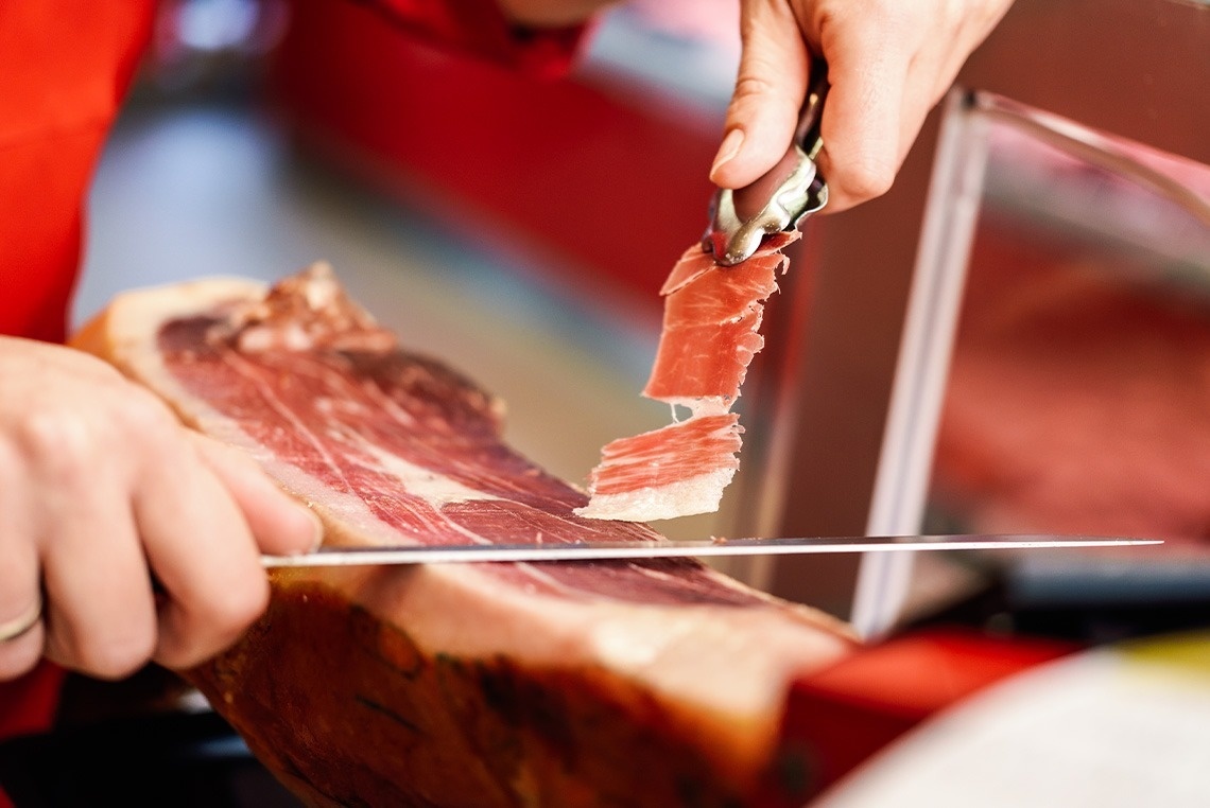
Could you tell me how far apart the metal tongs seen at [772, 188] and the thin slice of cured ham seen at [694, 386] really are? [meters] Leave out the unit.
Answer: 0.067
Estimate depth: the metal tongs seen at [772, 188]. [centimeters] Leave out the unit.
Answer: 56.8
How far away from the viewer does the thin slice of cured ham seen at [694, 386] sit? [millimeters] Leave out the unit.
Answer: 560
